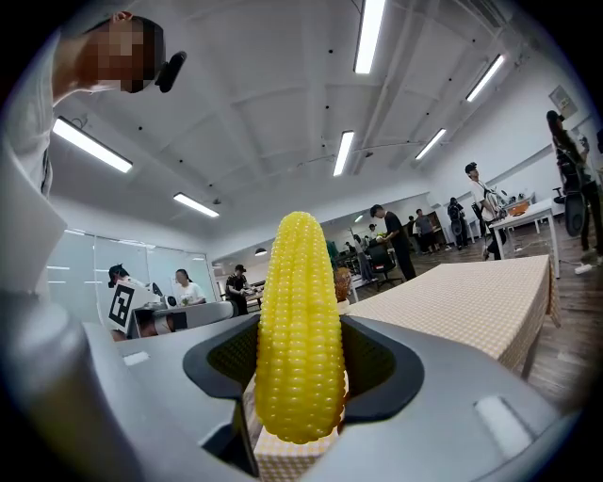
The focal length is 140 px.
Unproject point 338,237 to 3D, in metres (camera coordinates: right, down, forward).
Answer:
(1.422, -0.217, 5.321)

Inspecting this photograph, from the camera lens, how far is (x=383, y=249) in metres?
3.040

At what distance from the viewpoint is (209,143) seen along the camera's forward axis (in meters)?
1.995

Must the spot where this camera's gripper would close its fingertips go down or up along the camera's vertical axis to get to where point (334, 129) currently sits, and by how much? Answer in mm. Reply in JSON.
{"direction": "up", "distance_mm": 2482}

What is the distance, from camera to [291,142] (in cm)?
267.6

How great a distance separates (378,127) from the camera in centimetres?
232.1

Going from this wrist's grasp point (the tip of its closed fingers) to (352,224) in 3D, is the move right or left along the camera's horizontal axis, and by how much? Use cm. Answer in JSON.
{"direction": "right", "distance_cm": 202.7}

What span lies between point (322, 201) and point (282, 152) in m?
1.754

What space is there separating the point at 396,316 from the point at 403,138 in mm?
4405

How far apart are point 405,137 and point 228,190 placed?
4.791 m

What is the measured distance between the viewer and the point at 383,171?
4.028m

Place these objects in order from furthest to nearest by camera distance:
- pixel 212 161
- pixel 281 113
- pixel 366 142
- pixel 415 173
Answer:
pixel 415 173 > pixel 366 142 > pixel 212 161 > pixel 281 113

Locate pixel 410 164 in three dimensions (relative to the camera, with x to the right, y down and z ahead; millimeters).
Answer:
(3816, -2780, 3894)

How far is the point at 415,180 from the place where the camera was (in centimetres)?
384.6

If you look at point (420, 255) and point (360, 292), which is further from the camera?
point (420, 255)

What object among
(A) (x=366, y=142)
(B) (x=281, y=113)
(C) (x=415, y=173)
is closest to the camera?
(B) (x=281, y=113)

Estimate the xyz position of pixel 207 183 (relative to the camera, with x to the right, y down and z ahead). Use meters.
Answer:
(-2.234, -1.443, 2.897)

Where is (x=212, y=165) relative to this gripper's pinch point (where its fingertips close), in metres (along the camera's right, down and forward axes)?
(-1.858, -1.698, 2.380)

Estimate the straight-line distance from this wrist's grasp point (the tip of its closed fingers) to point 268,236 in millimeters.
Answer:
3942

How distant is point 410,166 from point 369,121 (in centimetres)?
282.1

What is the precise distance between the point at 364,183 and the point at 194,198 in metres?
4.794

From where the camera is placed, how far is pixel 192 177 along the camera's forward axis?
245.6 centimetres

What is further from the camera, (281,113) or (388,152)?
(388,152)

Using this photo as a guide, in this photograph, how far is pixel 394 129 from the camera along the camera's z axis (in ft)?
8.042

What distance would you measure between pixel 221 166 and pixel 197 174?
59.0cm

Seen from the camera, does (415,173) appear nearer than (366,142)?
No

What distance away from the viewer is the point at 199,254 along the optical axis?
345.8 cm
